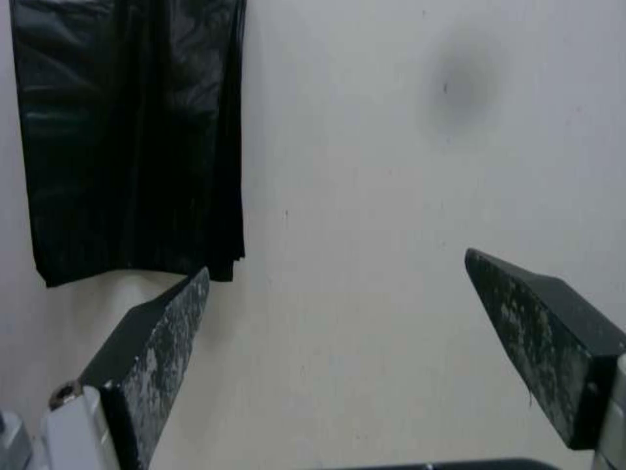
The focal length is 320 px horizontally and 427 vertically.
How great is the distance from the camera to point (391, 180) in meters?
0.437

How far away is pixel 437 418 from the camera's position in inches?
18.14

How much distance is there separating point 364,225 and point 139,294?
1.152 ft

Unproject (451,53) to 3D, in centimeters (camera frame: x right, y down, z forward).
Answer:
(18.6, -18.3, 41.8)

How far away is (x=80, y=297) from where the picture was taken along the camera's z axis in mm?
496

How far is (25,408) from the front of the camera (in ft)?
1.685

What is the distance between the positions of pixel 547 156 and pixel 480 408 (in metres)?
0.277

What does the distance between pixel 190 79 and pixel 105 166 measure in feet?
0.471

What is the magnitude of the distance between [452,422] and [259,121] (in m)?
0.428

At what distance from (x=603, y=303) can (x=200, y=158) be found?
554 millimetres

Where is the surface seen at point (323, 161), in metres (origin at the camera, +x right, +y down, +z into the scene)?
(0.016, -0.079, 0.442)

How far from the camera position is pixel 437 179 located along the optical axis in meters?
0.433

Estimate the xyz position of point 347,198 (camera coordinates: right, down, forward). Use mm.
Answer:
(49, -40, 444)

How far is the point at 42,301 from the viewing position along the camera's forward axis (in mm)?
495

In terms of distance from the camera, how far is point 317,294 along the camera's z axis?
45.9 cm

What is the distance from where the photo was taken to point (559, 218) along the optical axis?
0.425 meters

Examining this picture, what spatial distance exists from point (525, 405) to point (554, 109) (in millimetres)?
310

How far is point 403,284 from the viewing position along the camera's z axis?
0.448 meters
